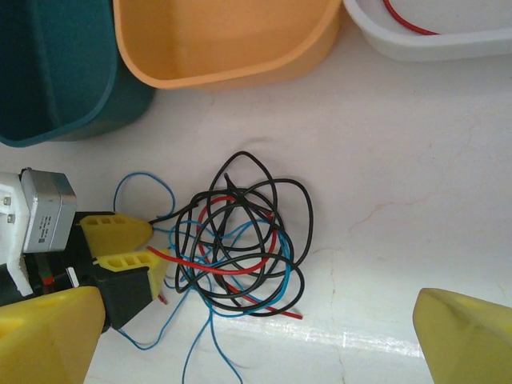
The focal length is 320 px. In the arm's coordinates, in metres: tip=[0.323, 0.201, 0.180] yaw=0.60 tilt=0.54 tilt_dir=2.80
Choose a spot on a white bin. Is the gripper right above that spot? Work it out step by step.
White bin: at (432, 44)
Where the gripper would land: (327, 227)
Offset right in the image ≈ 0.062 m
Offset up in the image ≈ 0.109 m
Image right, in the arm's axes = (cos(yaw), sin(yaw)) = (cos(0.60), sin(0.60)) = (0.825, 0.565)
Image up, in the arm's axes = (-sin(yaw), cos(yaw)) = (-0.565, 0.825)
Move = offset right * image right + offset up * image up = 0.062 * (0.825, 0.565) + 0.109 * (-0.565, 0.825) = (-0.010, 0.125) m
New position = tip + move = (0.323, 0.201) + (-0.010, 0.125) = (0.313, 0.326) m
Distance to move = sqrt((-0.010)^2 + 0.125^2) = 0.125 m
Lined up (within 0.02 m)? 0.125 >= 0.02, so no
